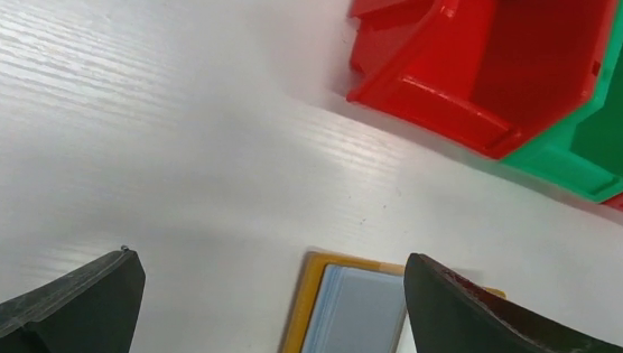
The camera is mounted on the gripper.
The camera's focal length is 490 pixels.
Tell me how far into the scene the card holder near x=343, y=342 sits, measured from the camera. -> Around 11.7 inches.
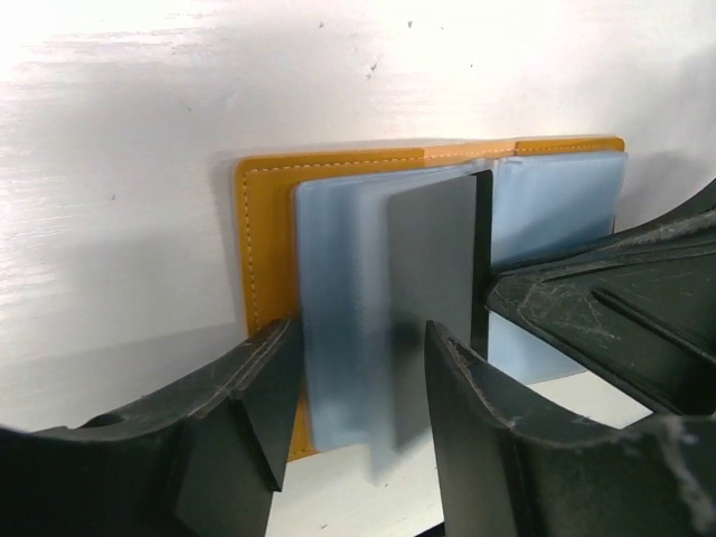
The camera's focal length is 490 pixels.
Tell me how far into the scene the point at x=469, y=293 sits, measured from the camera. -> Around 6.9 inches.
